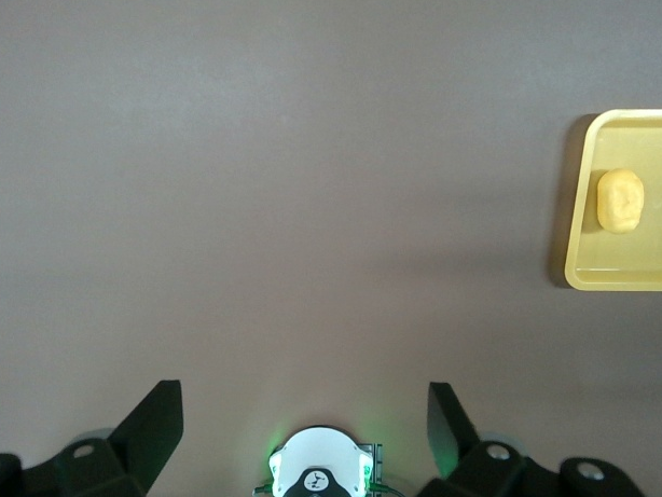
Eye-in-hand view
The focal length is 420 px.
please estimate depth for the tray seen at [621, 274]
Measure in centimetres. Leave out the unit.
63.7
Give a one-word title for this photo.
Gripper
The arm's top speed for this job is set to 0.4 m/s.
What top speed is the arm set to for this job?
The arm's top speed is set to 0.4 m/s.
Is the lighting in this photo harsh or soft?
The lighting is fairly soft and a little dim.
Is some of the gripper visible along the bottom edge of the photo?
Yes, it is.
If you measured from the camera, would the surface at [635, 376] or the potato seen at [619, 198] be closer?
potato seen at [619, 198]
